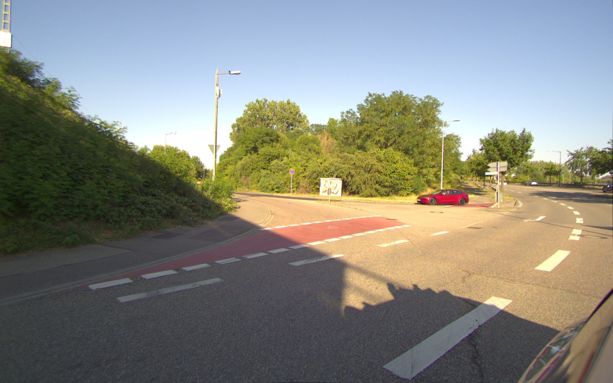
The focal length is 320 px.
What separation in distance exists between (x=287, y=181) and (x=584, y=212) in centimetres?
2877

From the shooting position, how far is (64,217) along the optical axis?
7.40 m

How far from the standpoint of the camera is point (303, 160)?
43218 millimetres

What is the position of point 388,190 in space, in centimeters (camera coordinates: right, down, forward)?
(993, 30, 3678)

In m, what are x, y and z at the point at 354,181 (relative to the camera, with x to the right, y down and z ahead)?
(5.85, -0.74, 35.82)

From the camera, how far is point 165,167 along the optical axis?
12.9 m

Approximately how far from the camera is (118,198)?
9424 millimetres

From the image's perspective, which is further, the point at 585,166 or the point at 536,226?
the point at 585,166

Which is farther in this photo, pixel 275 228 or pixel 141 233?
pixel 275 228

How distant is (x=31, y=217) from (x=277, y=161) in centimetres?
3654

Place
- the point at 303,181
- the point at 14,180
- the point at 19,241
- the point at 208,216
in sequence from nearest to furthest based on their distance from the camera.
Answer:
the point at 19,241, the point at 14,180, the point at 208,216, the point at 303,181

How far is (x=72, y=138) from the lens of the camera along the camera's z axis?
992 cm

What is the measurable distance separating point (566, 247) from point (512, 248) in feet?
5.04

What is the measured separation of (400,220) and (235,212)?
7.52 meters

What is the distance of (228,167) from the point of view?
60.8m

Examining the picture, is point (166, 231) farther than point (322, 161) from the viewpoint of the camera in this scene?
No

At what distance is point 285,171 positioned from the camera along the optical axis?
42887 millimetres

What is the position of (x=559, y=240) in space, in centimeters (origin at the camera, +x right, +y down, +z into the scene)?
(757, 150, 934)

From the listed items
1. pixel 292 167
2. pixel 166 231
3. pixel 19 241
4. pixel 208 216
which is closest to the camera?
pixel 19 241

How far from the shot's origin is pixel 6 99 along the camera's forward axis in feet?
28.9

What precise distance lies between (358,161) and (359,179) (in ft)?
6.45

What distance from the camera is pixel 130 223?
890cm

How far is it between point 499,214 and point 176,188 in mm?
16592
